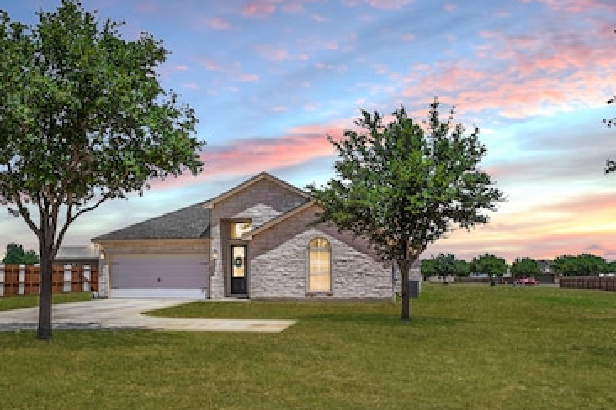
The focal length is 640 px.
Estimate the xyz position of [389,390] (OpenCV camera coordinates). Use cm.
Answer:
(141, 327, 1154)

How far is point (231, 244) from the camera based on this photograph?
35.2m

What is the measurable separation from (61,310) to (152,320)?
683cm

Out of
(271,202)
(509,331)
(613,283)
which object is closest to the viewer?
(509,331)

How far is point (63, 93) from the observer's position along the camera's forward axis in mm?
14627

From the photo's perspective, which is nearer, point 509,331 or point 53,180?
point 53,180

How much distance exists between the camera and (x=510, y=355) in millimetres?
15844

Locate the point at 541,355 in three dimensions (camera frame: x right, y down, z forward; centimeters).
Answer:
(553, 359, 1595)

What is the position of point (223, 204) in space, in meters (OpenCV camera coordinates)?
(-4.70, -0.05, 34.92)

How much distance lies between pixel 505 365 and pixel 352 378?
3.93m

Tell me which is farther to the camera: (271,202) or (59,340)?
(271,202)

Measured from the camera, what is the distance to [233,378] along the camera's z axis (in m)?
12.0

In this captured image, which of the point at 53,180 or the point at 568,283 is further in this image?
the point at 568,283

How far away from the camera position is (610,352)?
16.8 metres

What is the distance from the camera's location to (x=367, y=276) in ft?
107

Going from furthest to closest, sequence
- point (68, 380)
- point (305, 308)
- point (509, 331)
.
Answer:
point (305, 308) > point (509, 331) > point (68, 380)

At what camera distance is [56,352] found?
47.3 feet

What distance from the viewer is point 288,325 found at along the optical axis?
836 inches

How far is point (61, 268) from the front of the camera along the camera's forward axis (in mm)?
42205

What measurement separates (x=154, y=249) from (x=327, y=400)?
88.1ft

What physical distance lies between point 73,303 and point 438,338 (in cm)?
2027

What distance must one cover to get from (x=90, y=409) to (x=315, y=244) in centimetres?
2367

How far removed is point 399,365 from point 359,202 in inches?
395
